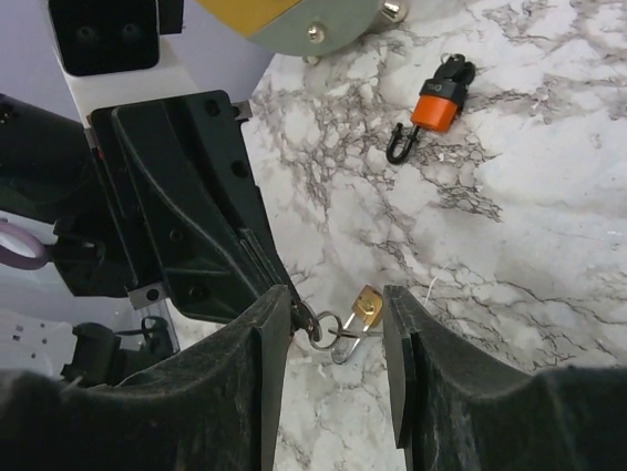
Sweeping upward from the bottom border of the picture, would the smaller padlock seen at (x=366, y=316) be reached before the orange-and-black lock seen at (x=444, y=92)?
Answer: Yes.
If this photo were rotated 180 degrees, which side would the orange-and-black lock seen at (x=444, y=92) be on, left or right?
Answer: Left.
Suppose the planner flips the frame vertically. Which side, left or right, holds the orange-and-black lock seen at (x=444, y=92)?
Answer: Right.
